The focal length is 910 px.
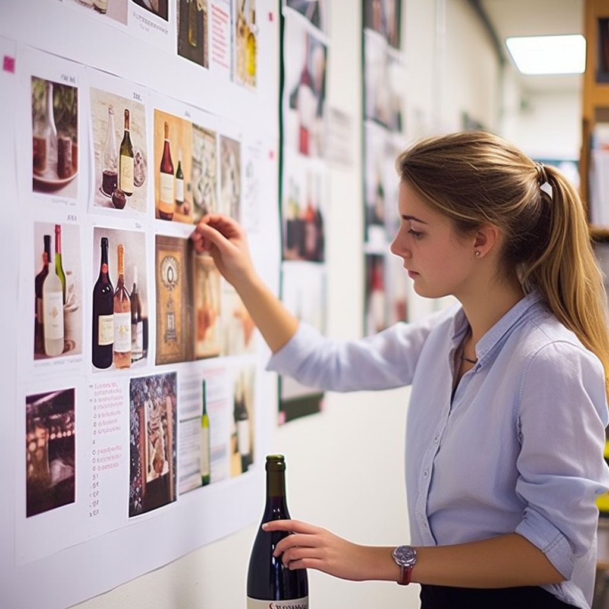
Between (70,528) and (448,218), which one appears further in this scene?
(448,218)

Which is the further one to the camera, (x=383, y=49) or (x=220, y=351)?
(x=383, y=49)

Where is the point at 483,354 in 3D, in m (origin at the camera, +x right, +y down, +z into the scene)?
(0.31, 0.09, 1.56)

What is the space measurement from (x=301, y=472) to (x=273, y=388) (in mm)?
297

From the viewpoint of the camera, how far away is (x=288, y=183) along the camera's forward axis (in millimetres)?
2020

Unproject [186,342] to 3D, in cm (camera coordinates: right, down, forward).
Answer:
(-20, 7, 156)

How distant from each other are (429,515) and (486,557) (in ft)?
0.63

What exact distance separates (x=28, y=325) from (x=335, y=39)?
146 cm

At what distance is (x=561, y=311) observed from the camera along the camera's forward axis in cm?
155

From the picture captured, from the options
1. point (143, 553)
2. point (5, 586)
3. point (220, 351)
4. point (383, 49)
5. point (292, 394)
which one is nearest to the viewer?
point (5, 586)

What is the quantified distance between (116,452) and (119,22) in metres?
0.64

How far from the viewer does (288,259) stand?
6.72ft

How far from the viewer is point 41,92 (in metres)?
1.17

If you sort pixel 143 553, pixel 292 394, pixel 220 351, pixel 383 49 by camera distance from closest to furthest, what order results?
pixel 143 553 < pixel 220 351 < pixel 292 394 < pixel 383 49

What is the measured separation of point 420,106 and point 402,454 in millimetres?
1251

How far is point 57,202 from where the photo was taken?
121 cm

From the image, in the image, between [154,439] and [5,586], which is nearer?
[5,586]

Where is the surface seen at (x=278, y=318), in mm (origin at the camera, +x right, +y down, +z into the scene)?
(-52, 27, 1781)

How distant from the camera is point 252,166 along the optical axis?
1.79 m

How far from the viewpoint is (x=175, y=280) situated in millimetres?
1514

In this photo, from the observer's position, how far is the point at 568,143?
6523 millimetres

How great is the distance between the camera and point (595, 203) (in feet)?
9.78

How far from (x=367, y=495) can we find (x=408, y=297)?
0.80 meters
